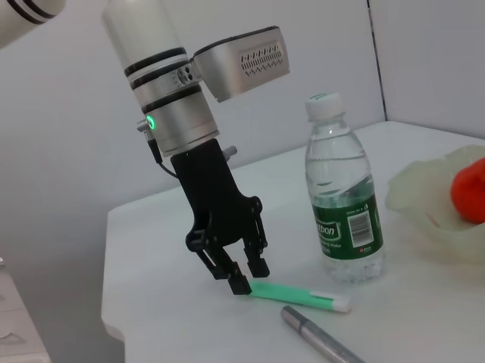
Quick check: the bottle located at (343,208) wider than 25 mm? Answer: Yes.
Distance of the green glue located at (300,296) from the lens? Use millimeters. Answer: Around 425 mm.
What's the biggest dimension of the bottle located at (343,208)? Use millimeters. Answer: Around 178 mm.
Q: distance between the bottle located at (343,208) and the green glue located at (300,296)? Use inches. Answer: Around 4 in.
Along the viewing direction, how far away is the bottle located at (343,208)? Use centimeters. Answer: Around 41 cm.
